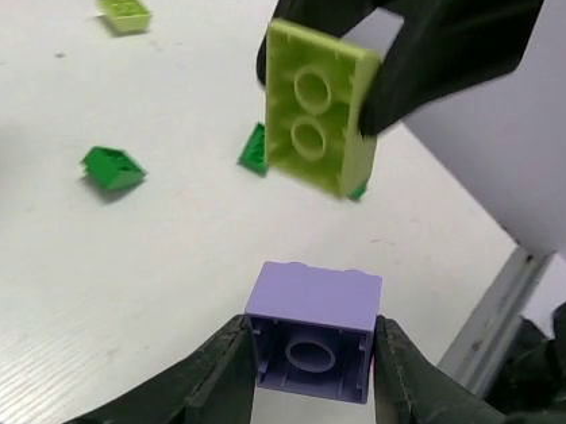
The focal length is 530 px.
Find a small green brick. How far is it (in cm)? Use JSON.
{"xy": [111, 169], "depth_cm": 43.6}
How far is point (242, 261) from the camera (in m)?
0.496
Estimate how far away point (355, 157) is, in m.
0.167
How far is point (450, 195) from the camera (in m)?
0.744
